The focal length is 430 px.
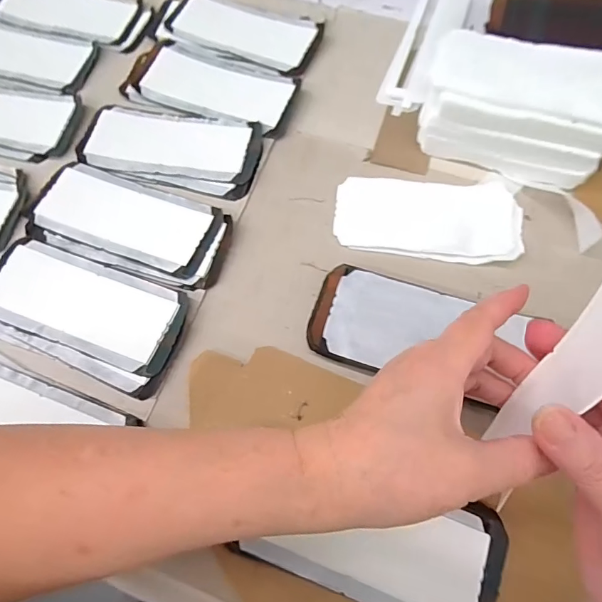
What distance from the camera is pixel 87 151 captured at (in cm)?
40.7

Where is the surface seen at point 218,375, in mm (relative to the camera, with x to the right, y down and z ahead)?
(-61, 55, 320)

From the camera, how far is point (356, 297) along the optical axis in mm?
319

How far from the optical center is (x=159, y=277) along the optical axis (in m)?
0.35

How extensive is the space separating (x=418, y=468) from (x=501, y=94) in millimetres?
309

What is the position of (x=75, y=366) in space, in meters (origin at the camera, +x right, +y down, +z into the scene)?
(-0.170, 0.049, 0.328)

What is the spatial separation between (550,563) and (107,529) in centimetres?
25.7

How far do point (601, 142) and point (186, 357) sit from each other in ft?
1.17

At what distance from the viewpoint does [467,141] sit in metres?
0.37

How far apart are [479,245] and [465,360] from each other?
0.578 feet

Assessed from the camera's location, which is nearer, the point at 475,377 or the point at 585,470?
the point at 585,470

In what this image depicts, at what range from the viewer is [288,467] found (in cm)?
18.3

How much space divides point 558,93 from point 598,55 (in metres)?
0.05

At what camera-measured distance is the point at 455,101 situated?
1.110 ft

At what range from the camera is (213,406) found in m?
0.31

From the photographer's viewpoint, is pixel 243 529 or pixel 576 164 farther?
pixel 576 164

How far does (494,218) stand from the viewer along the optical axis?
35.4 cm

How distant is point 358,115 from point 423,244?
6.07 inches

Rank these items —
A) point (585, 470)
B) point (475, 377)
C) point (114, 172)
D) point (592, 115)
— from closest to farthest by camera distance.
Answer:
point (585, 470) < point (475, 377) < point (592, 115) < point (114, 172)

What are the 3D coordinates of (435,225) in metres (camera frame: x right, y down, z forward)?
(0.114, -0.063, 0.359)

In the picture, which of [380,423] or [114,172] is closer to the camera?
[380,423]

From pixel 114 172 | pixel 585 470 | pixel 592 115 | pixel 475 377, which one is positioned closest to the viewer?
pixel 585 470

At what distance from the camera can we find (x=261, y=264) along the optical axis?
35.8cm
